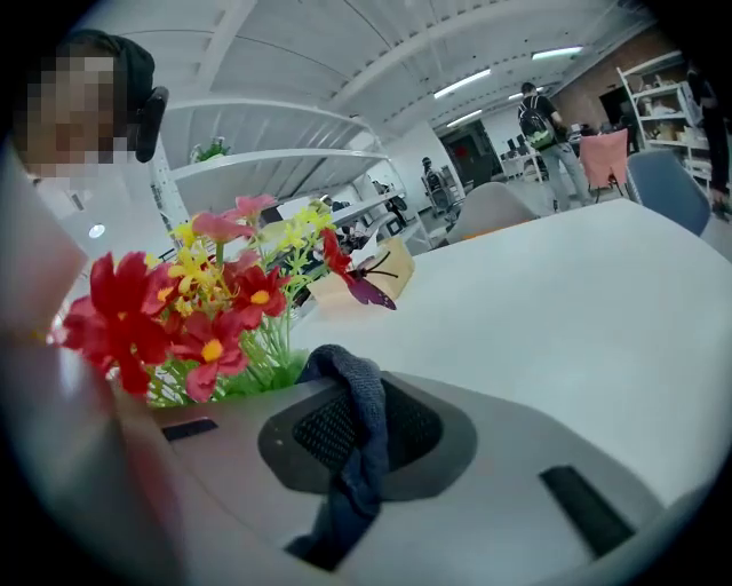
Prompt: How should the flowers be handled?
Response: Hold them gently by the stems so the petals don't get bent or crushed.

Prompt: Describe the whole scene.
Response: A white table fills much of the view, with red, pink and yellow flowers on the left and a dark blue-grey cloth draped near the gripper. Behind it is a bright workshop-like room with chairs, white shelves and a few people, one of them wearing a backpack. Someone with a blurred face is close to the camera at the upper left.

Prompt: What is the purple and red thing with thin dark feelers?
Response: It looks like a decorative butterfly.

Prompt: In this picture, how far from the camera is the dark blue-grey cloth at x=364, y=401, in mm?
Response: 82mm.

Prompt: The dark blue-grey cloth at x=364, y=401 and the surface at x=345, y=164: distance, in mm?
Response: 1680mm.

